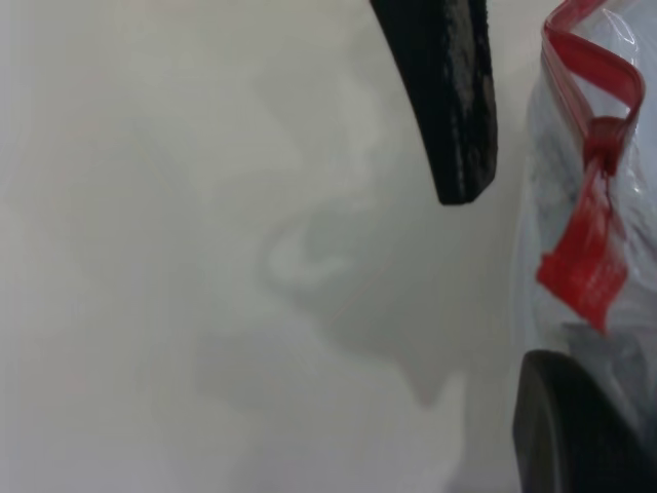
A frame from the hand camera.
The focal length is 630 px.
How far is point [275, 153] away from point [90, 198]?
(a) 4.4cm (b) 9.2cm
(b)

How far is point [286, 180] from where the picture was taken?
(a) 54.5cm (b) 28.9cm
(b)

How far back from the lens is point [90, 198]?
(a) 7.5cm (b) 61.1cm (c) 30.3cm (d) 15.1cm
(c)

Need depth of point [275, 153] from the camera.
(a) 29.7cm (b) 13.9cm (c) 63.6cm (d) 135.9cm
(a)

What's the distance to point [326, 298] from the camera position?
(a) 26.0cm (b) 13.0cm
(a)

